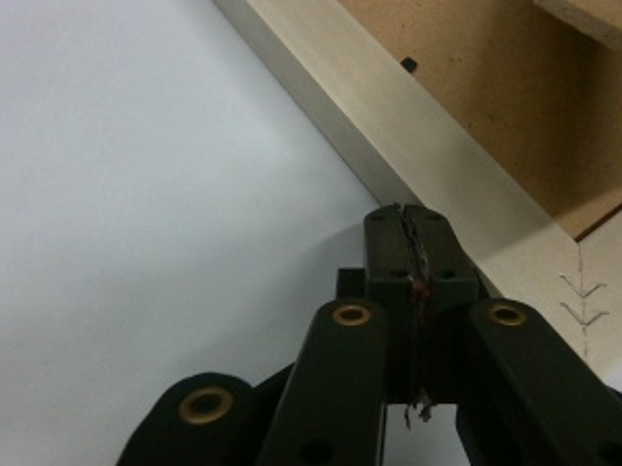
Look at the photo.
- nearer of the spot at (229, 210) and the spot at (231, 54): The spot at (229, 210).
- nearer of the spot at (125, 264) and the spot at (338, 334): The spot at (338, 334).
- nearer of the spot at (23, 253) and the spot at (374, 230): The spot at (374, 230).
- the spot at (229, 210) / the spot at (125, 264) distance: 3.2cm.
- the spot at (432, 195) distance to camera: 11.7cm.
